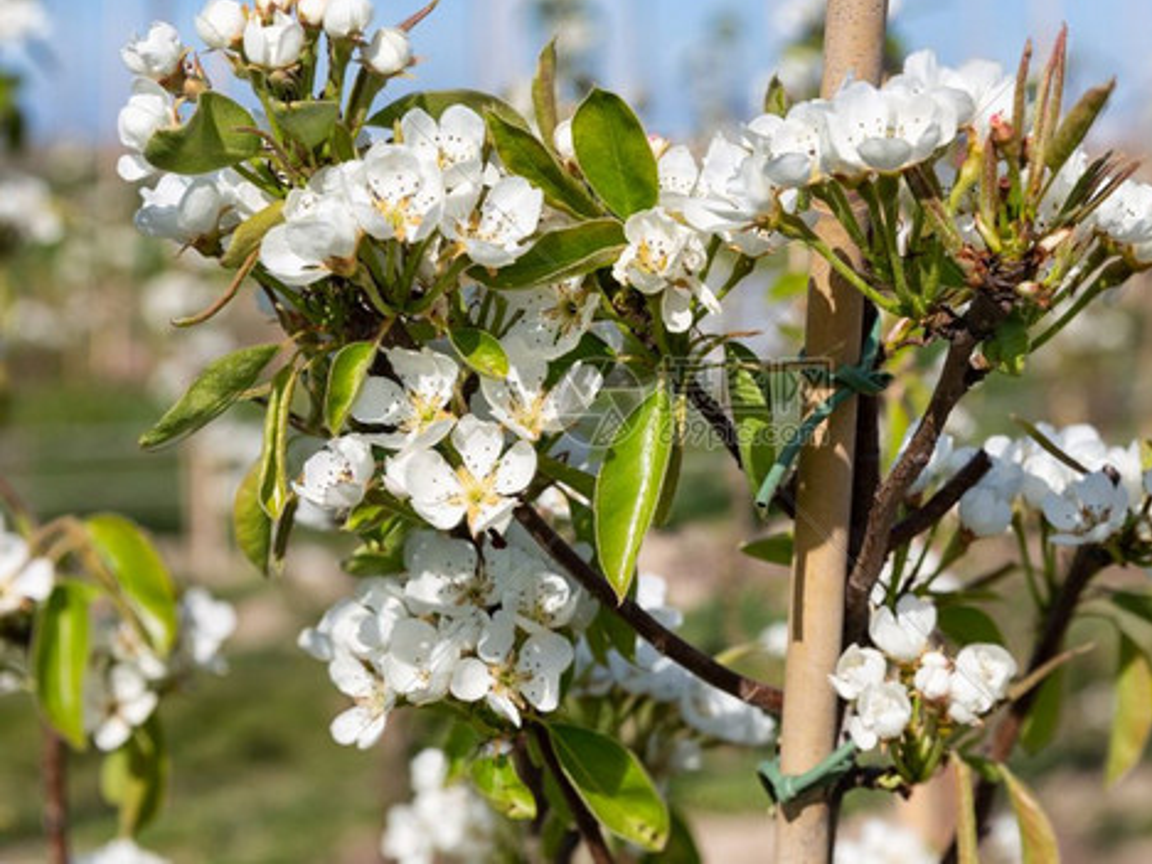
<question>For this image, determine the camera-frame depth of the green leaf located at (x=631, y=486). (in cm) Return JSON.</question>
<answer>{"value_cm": 53.9}</answer>
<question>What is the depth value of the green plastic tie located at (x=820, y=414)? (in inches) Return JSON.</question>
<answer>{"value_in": 21.7}</answer>
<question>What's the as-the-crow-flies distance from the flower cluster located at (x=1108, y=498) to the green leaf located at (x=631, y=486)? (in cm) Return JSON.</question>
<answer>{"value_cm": 13.3}</answer>
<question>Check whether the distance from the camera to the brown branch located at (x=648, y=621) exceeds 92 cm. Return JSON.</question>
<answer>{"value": false}</answer>
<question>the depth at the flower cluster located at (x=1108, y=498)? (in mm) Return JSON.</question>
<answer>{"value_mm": 594}</answer>
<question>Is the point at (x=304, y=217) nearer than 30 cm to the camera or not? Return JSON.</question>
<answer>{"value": false}</answer>
